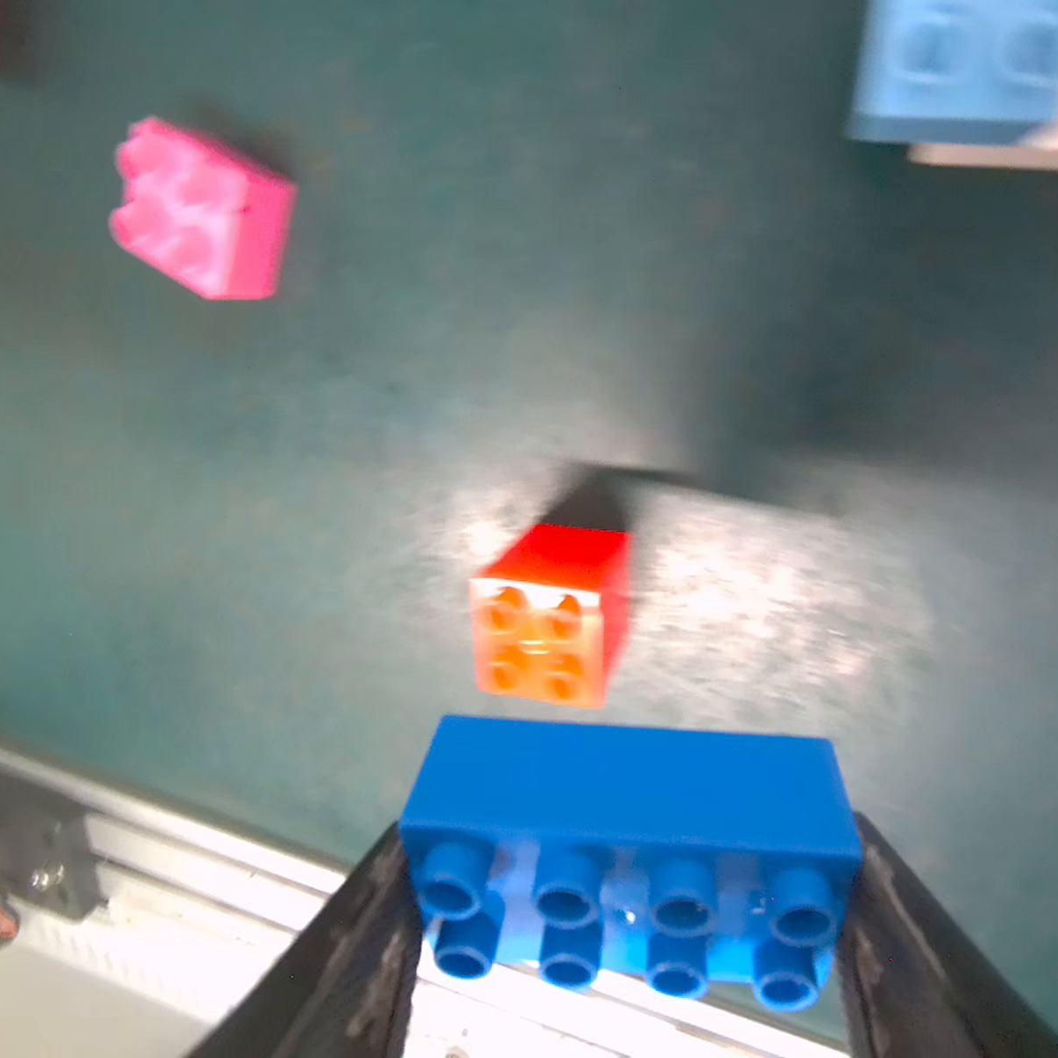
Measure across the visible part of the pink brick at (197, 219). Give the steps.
True size: about 3.9 cm
Opposite edges: (167, 275), (235, 151)
Size in pixels = sqrt((235 - 167)^2 + (275 - 151)^2) = 141 px
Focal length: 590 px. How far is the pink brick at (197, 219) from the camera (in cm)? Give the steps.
Distance from the camera = focal length * true size / size in pixels = 590 * 3.9 / 141 = 16.3 cm
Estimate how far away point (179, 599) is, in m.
0.238
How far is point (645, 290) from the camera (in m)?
0.159
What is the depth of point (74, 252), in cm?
20.1
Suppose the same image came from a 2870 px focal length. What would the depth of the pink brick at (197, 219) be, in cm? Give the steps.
Distance from the camera = focal length * true size / size in pixels = 2870 * 3.9 / 141 = 79.4 cm
